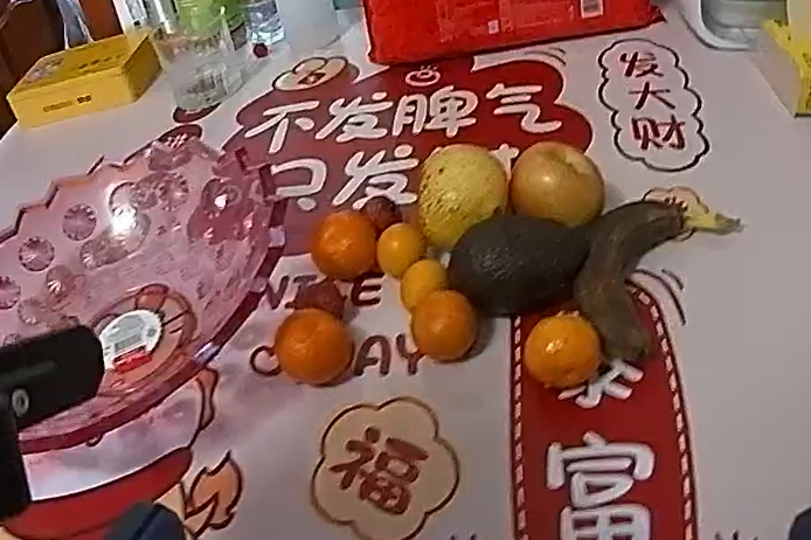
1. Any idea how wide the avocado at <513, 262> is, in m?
Somewhere near 0.075m.
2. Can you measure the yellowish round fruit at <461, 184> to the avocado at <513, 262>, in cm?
About 6.7cm apart.
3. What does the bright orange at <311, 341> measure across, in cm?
Probably around 4.5cm.
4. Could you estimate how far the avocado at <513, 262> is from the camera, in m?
It's roughly 0.416m from the lens.
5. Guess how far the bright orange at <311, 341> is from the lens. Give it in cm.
The depth is 40.1cm.
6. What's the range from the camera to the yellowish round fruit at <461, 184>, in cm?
About 44.5cm.
